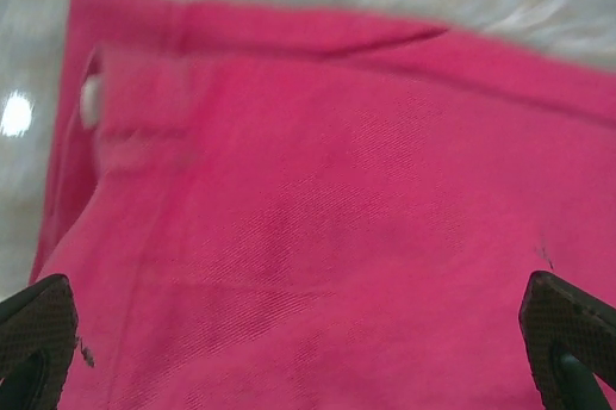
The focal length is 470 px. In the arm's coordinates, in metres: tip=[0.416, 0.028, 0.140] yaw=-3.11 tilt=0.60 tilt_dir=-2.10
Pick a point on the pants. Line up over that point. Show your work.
Pants: at (365, 230)
Going straight down, the gripper lands at: (209, 221)
Error right in the image ≈ 0.079 m
Error up in the image ≈ -0.009 m
Image right, in the arm's axes = (cos(yaw), sin(yaw)) = (cos(-3.11), sin(-3.11)) = (-1.000, -0.032)
Image up, in the arm's axes = (-sin(yaw), cos(yaw)) = (0.032, -1.000)
Move = error right × image right + error up × image up = 0.079 × (-1.000, -0.032) + (-0.009) × (0.032, -1.000) = (-0.079, 0.006) m
Target = tip + move = (0.416, 0.028) + (-0.079, 0.006) = (0.337, 0.034) m
Distance to move = √((-0.079)² + 0.006²) = 0.079 m
Lined up before the move (within 0.02 m)? 0.079 ≥ 0.02, so no
